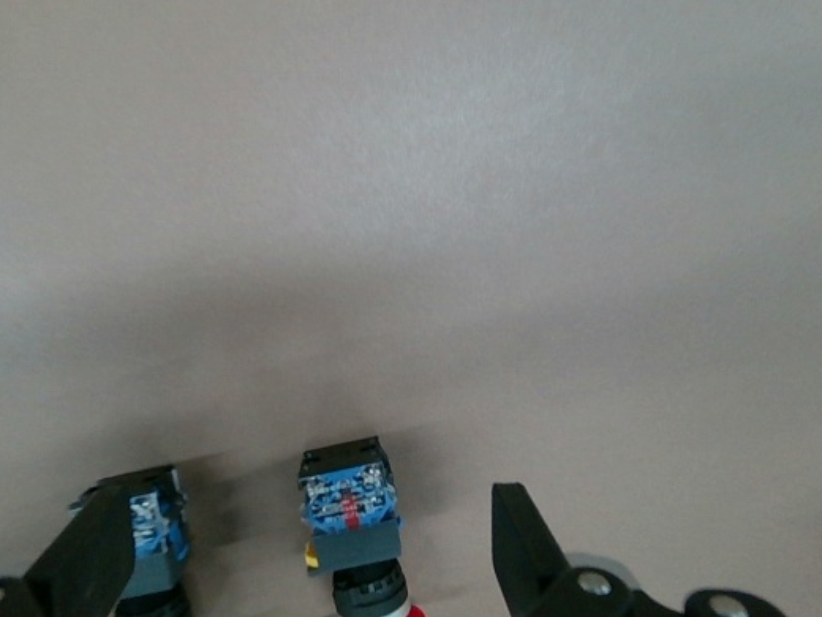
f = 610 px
1. State the gripper-frame displacement from the fingertips to the red button at (x=353, y=545). (in centimeters) No need to be exact.
right 1 centimetre, then down 5 centimetres, then forward 6 centimetres
2. left/right + up/down from the gripper's centerline to the green button at (x=150, y=564)
(in centimeters) No need to be exact.
left 6 centimetres, then down 6 centimetres
3. If the hand keeps moving straight where it points, how far until the fingertips are level with the green button at (x=150, y=564) in centimeters? No need to be exact.
6 centimetres
